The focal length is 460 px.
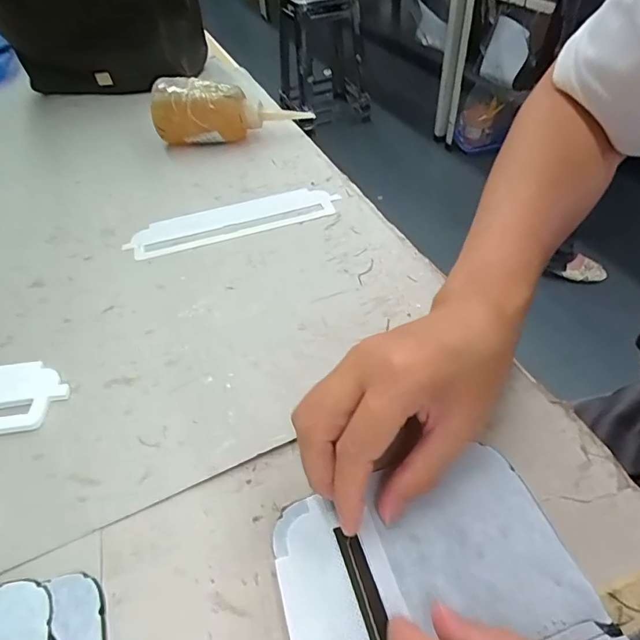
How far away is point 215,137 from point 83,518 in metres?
0.401

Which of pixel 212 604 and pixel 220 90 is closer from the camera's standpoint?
pixel 212 604

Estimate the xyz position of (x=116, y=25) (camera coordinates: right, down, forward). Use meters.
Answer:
(-0.272, -0.393, 0.618)

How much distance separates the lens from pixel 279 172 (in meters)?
0.468

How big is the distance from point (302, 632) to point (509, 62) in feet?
5.474

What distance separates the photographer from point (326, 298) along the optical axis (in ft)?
1.118

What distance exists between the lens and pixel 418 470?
0.728ft

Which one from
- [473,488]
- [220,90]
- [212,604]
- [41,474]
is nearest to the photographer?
[212,604]

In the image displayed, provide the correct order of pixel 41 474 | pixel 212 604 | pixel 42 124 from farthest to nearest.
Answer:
pixel 42 124 > pixel 41 474 > pixel 212 604

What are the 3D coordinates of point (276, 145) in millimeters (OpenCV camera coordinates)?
(-47, -189, 500)

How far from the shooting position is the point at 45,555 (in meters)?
0.234

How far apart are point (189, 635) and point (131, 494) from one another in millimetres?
78

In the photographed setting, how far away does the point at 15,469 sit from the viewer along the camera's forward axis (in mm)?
267

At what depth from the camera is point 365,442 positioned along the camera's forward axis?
0.205m

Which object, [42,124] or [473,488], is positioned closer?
[473,488]

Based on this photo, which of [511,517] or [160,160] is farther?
[160,160]

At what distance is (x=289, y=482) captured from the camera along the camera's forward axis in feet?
0.819

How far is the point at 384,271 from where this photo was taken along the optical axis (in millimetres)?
351

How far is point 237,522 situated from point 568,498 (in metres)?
0.167

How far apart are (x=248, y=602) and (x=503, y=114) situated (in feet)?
6.254

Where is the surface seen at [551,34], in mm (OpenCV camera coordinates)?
(541, -669, 1083)

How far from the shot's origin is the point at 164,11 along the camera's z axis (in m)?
0.615

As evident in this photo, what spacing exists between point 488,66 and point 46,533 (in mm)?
1746
